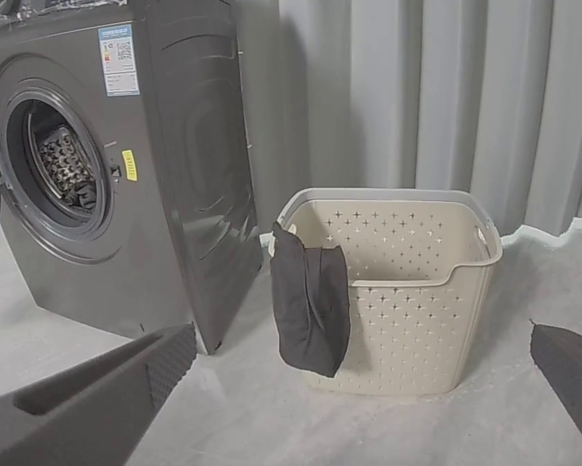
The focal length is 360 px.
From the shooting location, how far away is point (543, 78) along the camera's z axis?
81.0cm

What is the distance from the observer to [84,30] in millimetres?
500

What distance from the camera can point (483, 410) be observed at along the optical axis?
2.133 feet

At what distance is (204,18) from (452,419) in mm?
951

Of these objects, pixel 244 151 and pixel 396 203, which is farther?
pixel 244 151

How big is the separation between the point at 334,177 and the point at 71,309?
2.825 feet

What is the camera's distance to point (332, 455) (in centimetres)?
64.3

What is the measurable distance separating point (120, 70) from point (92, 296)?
0.579m

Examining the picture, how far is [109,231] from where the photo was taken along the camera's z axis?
2.380 feet

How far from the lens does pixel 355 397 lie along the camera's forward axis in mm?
741

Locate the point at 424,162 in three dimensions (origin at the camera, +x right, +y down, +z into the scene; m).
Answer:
(0.411, -0.210, 1.049)

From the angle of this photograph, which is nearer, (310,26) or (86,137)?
(86,137)

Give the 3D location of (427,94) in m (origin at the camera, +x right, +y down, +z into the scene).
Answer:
(0.393, -0.393, 0.935)

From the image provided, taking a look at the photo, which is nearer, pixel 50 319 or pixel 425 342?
pixel 425 342

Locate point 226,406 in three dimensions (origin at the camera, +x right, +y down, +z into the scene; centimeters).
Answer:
(-14.1, 36.7, 75.8)

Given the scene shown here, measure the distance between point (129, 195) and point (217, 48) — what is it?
36.7 centimetres

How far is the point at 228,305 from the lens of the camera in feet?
3.055

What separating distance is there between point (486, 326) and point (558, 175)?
55.6cm

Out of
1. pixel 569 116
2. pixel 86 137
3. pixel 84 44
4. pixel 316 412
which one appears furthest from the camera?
pixel 569 116

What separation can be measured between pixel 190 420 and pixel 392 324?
0.464 m

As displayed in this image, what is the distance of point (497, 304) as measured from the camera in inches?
34.56

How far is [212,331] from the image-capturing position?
84.5 cm

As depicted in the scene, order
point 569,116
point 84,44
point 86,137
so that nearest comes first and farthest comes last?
point 84,44 < point 86,137 < point 569,116
